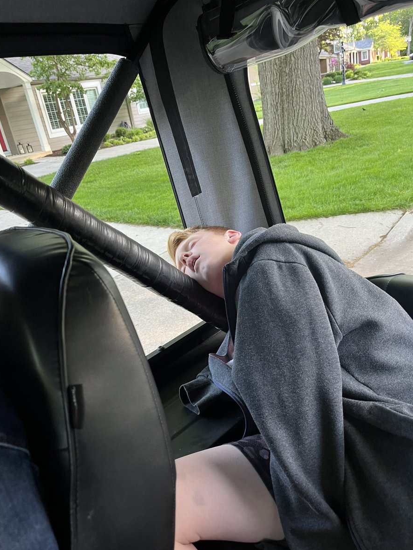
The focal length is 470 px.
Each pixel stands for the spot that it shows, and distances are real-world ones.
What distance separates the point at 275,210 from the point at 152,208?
62 cm

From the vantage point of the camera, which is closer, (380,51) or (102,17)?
(102,17)

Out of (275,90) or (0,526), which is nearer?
(0,526)

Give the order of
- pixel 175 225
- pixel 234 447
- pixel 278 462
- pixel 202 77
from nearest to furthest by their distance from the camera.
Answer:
pixel 278 462 < pixel 234 447 < pixel 202 77 < pixel 175 225

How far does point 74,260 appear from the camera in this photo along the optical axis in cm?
66

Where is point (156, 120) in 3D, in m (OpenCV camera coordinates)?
(-0.21, -0.64, 1.93)

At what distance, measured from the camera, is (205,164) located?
2.02 meters

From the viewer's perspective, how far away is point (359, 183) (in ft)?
9.55

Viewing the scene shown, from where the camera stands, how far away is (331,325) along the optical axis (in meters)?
1.13

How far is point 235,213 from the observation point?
7.07 ft

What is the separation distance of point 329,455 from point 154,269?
0.74 metres

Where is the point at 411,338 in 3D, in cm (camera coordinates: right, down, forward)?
(57, 18, 129)

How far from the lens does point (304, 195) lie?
2.82 meters

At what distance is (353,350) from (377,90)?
2.27 meters

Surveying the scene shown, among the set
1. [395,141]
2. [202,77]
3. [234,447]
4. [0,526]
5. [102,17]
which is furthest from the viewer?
[395,141]

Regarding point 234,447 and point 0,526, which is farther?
point 234,447

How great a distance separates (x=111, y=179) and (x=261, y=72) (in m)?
1.49

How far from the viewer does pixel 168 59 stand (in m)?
1.81

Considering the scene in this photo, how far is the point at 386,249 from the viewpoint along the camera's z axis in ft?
8.32

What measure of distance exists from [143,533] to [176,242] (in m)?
1.19

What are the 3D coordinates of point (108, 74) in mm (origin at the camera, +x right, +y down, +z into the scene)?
(-363, -740, 1723)

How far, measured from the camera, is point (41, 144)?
189 centimetres

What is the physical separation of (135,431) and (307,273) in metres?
0.65
